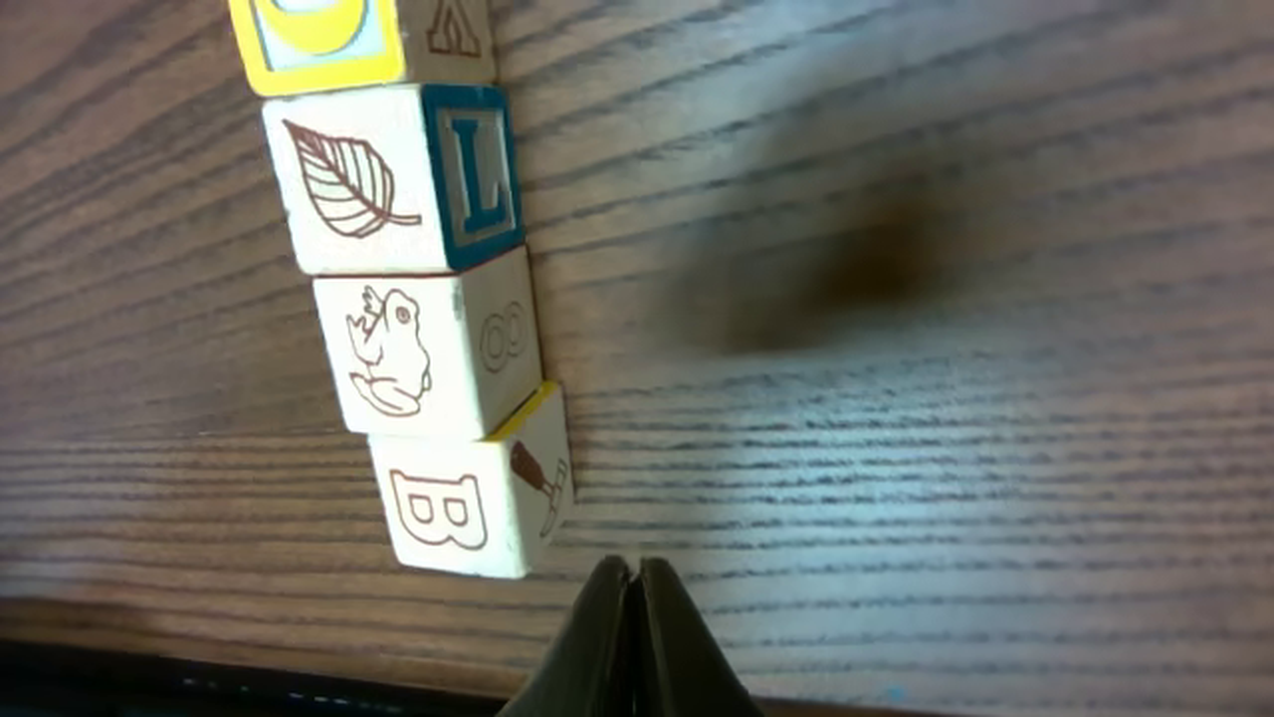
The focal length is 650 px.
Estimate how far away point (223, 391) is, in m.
0.172
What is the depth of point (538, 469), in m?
0.129
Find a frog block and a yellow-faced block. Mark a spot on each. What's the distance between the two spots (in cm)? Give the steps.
Frog block: at (430, 337), depth ≈ 11.1 cm
Yellow-faced block: at (321, 46), depth ≈ 9.7 cm
Difference across the image ≈ 4.6 cm
Depth difference = 11.1 - 9.7 = 1.4 cm
Straight-line distance = √(difference across the image² + depth difference²) = √(4.6² + 1.4²) = 4.8 cm
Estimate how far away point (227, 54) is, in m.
0.138
